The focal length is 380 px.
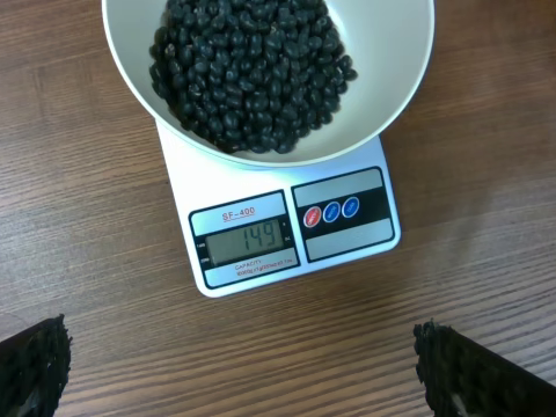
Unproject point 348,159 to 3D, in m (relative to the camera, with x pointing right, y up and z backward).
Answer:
(0.049, 0.035, -0.271)

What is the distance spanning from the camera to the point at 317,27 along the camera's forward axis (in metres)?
0.24

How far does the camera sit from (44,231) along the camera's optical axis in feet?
0.84

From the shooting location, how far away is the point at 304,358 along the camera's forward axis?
27.9 cm

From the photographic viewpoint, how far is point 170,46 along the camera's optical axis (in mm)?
224

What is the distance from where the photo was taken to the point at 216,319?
0.27 meters

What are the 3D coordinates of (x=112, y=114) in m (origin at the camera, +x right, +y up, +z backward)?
(-0.122, 0.070, -0.270)

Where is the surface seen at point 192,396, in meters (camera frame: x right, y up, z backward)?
(-0.061, -0.135, -0.264)

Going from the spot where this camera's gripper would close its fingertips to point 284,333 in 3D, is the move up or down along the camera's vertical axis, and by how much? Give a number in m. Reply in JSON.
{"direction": "down", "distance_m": 0.058}

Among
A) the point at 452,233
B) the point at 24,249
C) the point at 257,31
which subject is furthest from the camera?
the point at 452,233

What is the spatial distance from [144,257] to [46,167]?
0.315ft

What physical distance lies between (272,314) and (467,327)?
154mm

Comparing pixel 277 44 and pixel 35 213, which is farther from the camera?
pixel 35 213

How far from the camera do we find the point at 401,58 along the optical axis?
21.5 centimetres

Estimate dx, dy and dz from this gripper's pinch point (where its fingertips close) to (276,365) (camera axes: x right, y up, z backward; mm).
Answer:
(6, -81, -180)

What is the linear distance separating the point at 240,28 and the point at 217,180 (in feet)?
0.32

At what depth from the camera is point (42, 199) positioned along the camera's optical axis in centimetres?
25.7

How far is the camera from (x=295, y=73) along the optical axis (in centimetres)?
23.6

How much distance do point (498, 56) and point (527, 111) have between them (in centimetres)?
5.2

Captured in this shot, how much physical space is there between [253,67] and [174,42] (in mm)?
51

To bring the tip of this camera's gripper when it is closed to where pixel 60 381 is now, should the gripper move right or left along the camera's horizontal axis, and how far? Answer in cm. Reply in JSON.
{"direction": "left", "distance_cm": 4.7}

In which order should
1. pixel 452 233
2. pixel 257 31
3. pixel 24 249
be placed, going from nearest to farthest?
pixel 257 31 < pixel 24 249 < pixel 452 233

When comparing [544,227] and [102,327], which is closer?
[102,327]

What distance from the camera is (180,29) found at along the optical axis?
0.739ft

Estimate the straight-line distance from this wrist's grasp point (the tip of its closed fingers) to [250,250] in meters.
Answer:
0.17

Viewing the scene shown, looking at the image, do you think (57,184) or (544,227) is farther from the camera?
(544,227)

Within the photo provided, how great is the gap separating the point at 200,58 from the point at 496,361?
0.21m
